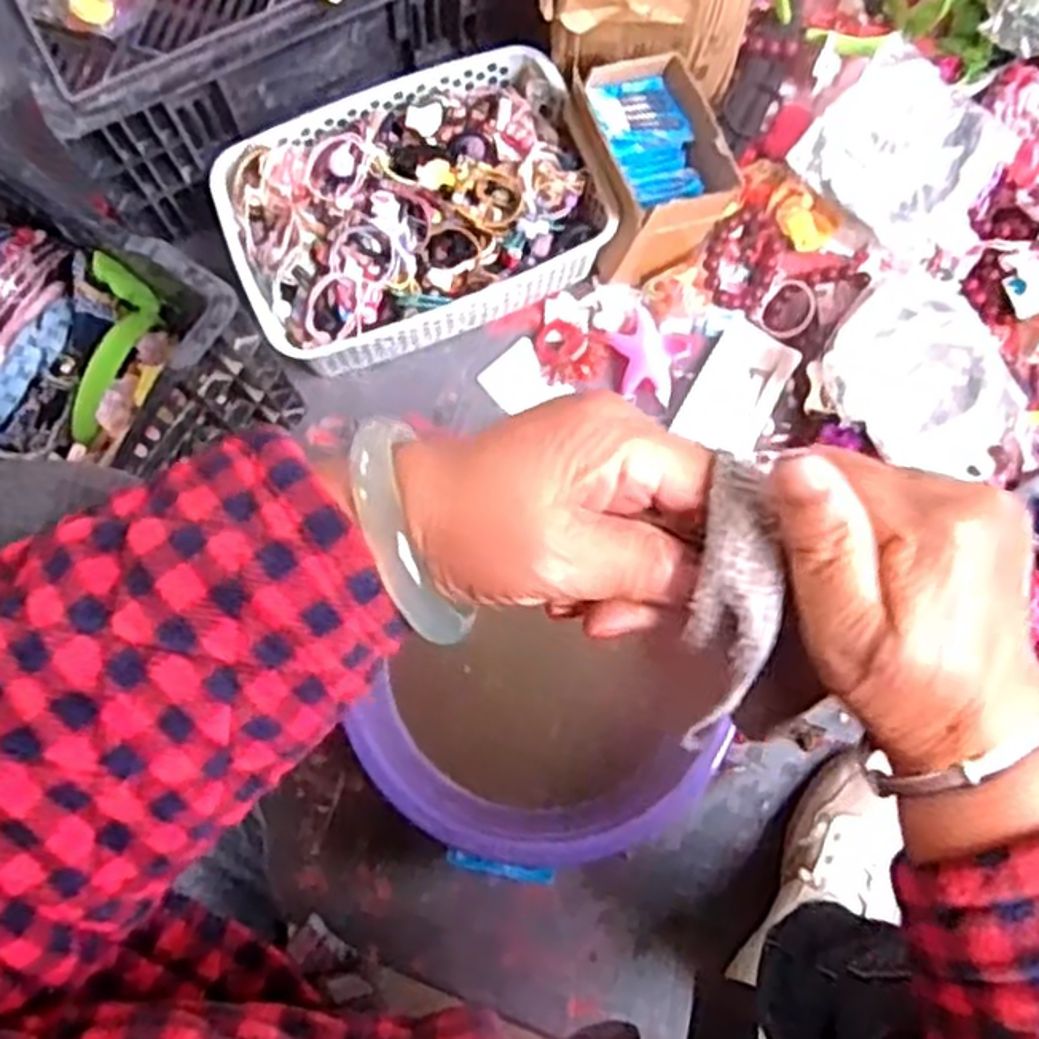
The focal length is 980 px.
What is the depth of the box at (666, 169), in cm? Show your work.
Opposite edges: (641, 57), (672, 267)
Real size ≈ 17.2 cm
Apparent size = √((672 − 641)² + (267 − 57)²) = 212 px
Distance from the camera = focal length × real size ÷ apparent size = 980 × 17.2 ÷ 212 = 79.5 cm
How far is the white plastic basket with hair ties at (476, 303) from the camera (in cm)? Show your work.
Opposite edges: (239, 283), (589, 150)
Real size ≈ 30.7 cm
Apparent size = √((589 − 239)² + (283 − 150)²) = 374 px
Distance from the camera = focal length × real size ÷ apparent size = 980 × 30.7 ÷ 374 = 80.4 cm
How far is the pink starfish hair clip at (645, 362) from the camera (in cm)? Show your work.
Opposite edges: (642, 304), (662, 408)
Real size ≈ 8.9 cm
Apparent size = √((662 − 642)² + (408 − 304)²) = 106 px
Distance from the camera = focal length × real size ÷ apparent size = 980 × 8.9 ÷ 106 = 82.3 cm
